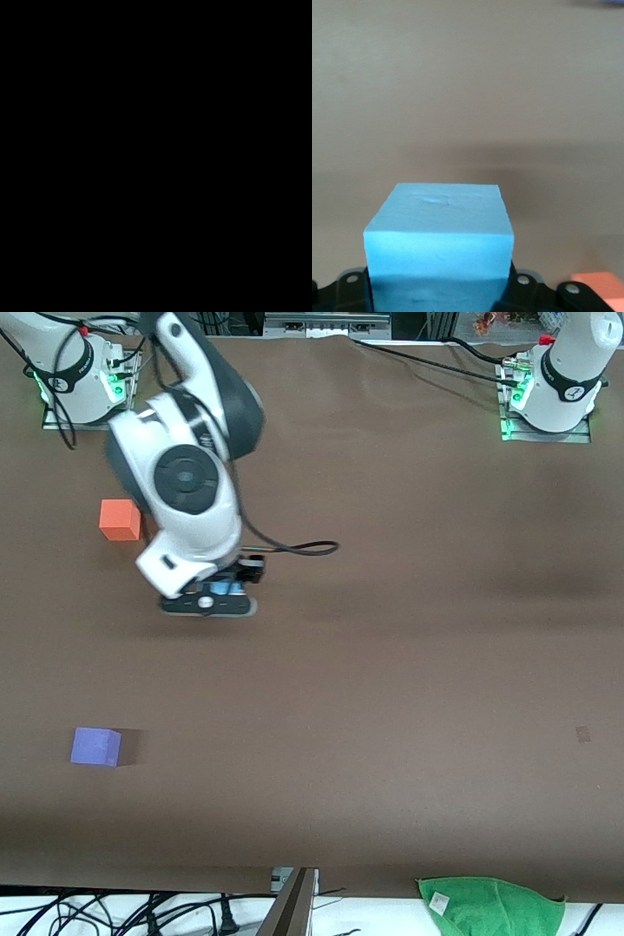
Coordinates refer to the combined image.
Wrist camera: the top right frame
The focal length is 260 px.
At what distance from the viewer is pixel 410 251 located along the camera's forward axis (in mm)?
104

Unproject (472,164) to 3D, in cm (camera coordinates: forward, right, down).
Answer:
(36.4, 0.6, 1.2)

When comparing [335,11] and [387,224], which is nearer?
[387,224]

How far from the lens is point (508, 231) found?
0.10 m

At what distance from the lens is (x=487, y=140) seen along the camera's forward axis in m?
0.36

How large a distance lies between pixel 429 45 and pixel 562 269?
1.262 feet

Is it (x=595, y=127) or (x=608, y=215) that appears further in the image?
(x=608, y=215)

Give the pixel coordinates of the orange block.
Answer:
(604,297)

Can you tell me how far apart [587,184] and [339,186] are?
353mm

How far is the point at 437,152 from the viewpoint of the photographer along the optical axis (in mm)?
356

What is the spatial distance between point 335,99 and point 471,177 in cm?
20.3

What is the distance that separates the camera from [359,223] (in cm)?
36.7

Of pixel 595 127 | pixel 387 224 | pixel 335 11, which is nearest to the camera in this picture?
pixel 387 224

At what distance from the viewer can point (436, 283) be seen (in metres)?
0.11

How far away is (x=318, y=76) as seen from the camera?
0.32 m

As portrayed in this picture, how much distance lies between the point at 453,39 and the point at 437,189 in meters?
0.24

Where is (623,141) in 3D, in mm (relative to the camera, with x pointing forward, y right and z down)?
(377, 222, -20)

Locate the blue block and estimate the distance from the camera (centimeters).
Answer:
[440, 249], 10.3 centimeters

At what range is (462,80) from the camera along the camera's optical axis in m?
0.34
